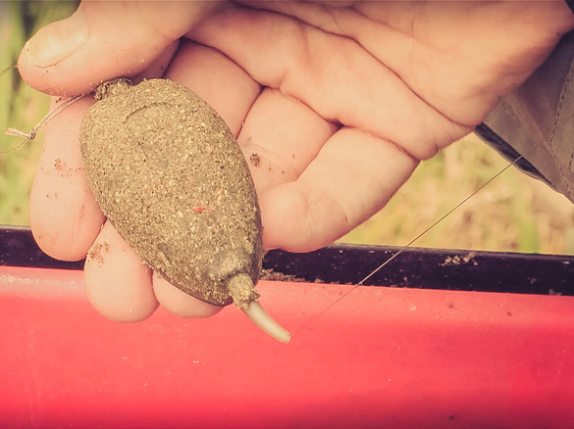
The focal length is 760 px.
**Question:** distance camera the brown groundbait
Report lengths in millimetres. Roughly is fine. Return JSON.
**Answer:** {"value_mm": 206}

**Question:** Of the two, pixel 427,1 and pixel 458,311, which one is farther back? Return JSON.
**Answer:** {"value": "pixel 458,311"}

**Question:** Looking at this photo, what's the depth of pixel 505,30? Report lengths in millimetres. Roughly is fine. Return JSON.
**Answer:** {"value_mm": 235}

**Question:** Calculate the distance from the brown groundbait at 177,191 to pixel 463,74. Report lengths in millimetres. Roughly is fine. Return JSON.
**Answer:** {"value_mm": 111}

